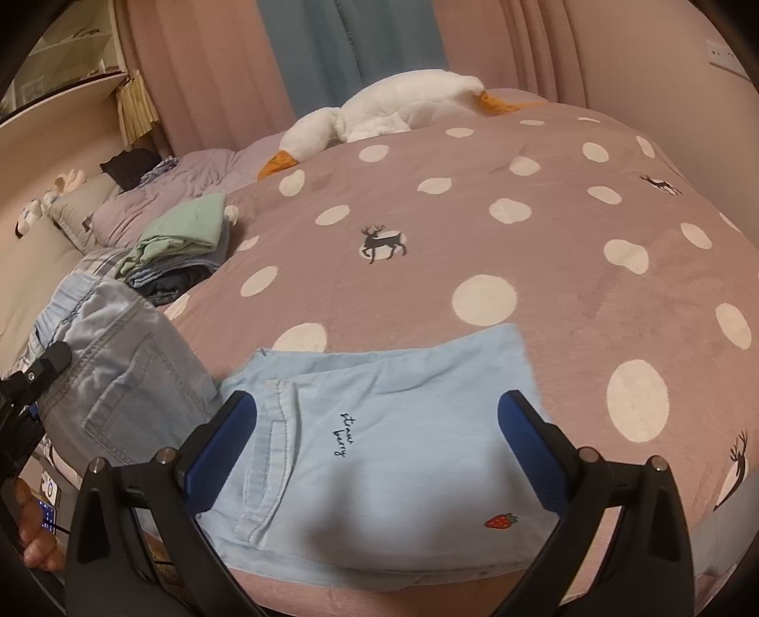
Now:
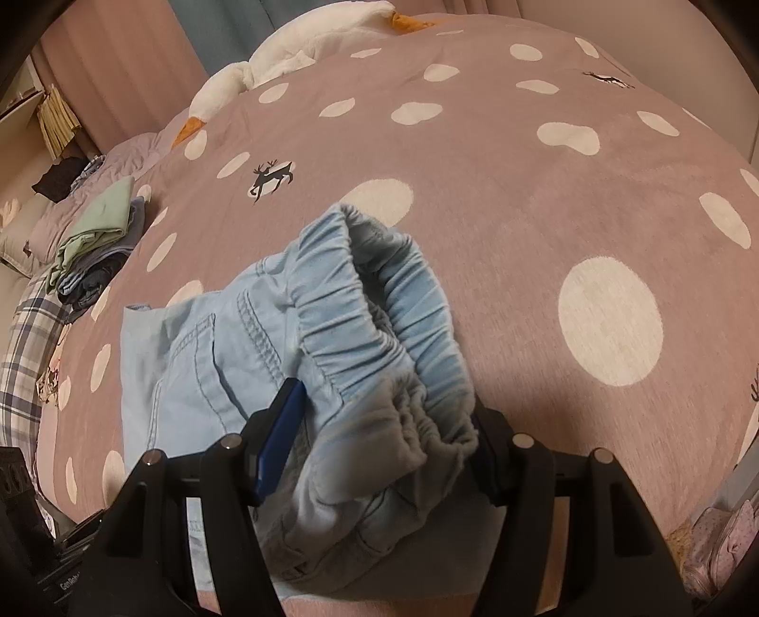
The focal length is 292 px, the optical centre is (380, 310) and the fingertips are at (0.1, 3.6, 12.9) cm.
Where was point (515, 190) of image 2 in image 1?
[587, 301]
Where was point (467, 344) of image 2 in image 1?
[552, 409]
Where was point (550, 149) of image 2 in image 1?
[612, 267]
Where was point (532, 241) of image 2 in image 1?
[596, 344]
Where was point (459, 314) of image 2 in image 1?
[549, 389]
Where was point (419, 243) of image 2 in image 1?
[523, 336]
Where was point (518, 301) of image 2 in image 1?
[584, 385]
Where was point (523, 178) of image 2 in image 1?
[593, 292]
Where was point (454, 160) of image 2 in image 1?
[545, 268]
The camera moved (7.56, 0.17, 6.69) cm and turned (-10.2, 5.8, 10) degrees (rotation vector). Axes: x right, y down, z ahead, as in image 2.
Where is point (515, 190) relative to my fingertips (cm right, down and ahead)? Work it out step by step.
In image 1: (587, 301)
Lens distortion: too large to triangulate
Estimated depth: about 17.9 cm
Right of the camera: about 9.6 cm
Down from the camera: about -8.5 cm
Offset = (right, down, depth) - fingertips = (9.6, -8.5, 17.9) - (0.1, 3.6, 12.9) = (9.5, -12.1, 5.0) cm
Between the fingers? no
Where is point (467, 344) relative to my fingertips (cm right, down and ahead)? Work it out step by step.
In image 1: (552, 409)
Lens distortion: too large to triangulate
Estimated depth: about 13.5 cm
Right of the camera = (x - centre x) * depth / focal length = (467 - 380) * 13.5 / 292 = 4.0 cm
Down from the camera = (y - centre y) * depth / focal length = (344 - 310) * 13.5 / 292 = 1.6 cm
Offset = (right, down, depth) - fingertips = (4.0, 1.6, 13.5) - (0.1, 3.6, 12.9) = (3.9, -2.0, 0.6) cm
Between the fingers? no
